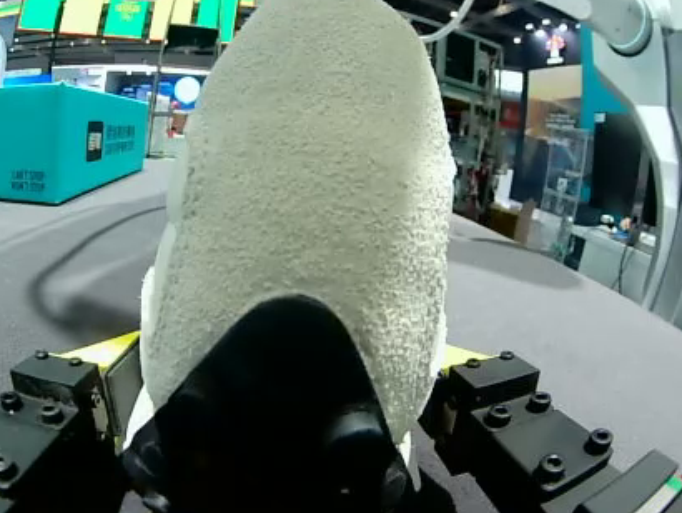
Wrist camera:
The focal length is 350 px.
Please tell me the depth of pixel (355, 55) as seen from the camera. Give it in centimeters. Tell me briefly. About 7 cm.
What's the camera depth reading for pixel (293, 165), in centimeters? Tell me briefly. Roughly 7 cm from the viewpoint.
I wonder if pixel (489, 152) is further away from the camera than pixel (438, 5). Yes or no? no
